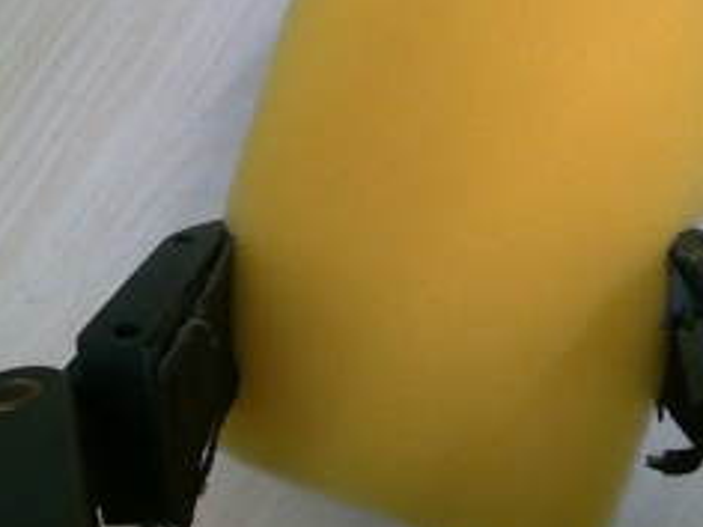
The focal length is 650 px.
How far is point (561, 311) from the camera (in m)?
0.093
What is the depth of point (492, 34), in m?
0.091
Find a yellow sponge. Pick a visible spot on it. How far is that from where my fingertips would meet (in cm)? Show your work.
Where the fingertips would meet: pixel (439, 275), depth ≈ 11.4 cm
Yellow sponge: pixel (540, 31), depth ≈ 9.0 cm
Forward = object depth − fingertip depth = 9.0 − 11.4 = -2.4 cm
Right of the fingertips ≈ 1.2 cm
Down from the fingertips ≈ -3.6 cm
Distance = √(forward² + right² + down²) = √((-2.4)² + 1.2² + (-3.6)²) = 4.5 cm
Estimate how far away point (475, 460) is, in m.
0.096
